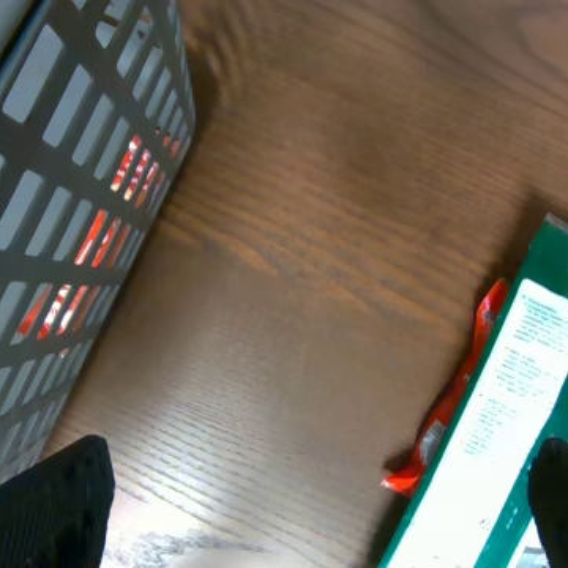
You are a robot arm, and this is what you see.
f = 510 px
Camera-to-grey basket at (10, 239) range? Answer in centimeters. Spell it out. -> Sixteen centimetres
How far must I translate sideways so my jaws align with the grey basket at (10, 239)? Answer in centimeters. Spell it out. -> Left ten centimetres
